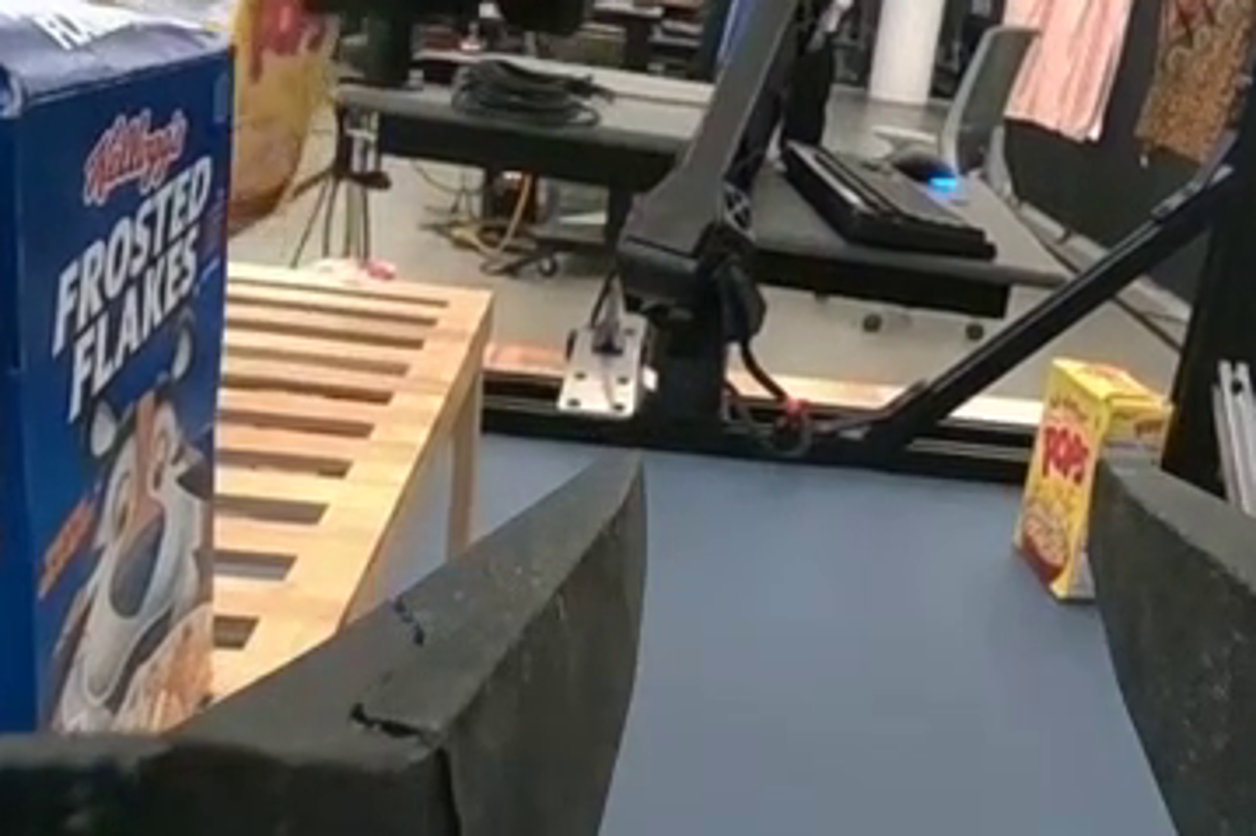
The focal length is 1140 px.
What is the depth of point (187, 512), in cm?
18.9
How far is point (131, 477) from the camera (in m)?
0.161
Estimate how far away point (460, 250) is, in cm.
355.2
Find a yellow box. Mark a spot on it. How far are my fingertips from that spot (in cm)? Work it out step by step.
Where the fingertips would meet: at (874, 506), depth: about 11.0 cm
Yellow box: at (1103, 414), depth: about 61.6 cm
Forward = object depth - fingertip depth = 61.6 - 11.0 = 50.6 cm
Right of the fingertips: about 17.2 cm
Down from the fingertips: about 3.9 cm
Distance = sqrt(forward^2 + right^2 + down^2) = sqrt(50.6^2 + 17.2^2 + 3.9^2) = 53.6 cm
